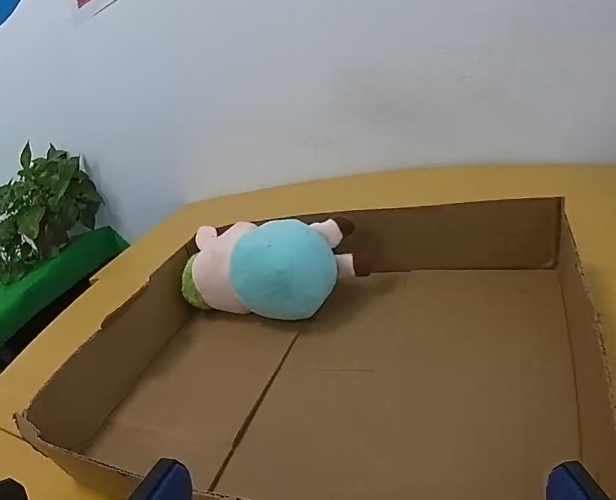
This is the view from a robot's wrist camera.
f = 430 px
Guess how far the point at column 199, row 172 is from the lens. Report lengths in mm. Answer in a sentence. That's 1134 millimeters.
I'd like to know the distance between the point at column 199, row 172 and the point at column 200, row 283. Report lengths in mm. Answer in a sentence. I get 723 millimeters.
Please determine how far apart the point at column 509, row 446 and the point at column 370, row 327 are. Report lengths in mm. Tell me briefly. 192 millimeters or so.
How far would I have to move to get from the point at column 183, row 281 to the point at column 434, row 283 in a straight line? Report lengths in mm. Tell me briefly. Around 288 millimeters, point to point.
Can you tell how far the point at column 434, row 283 is from the camera? Report lengths in mm. Tell me briefly. 450 millimeters from the camera.
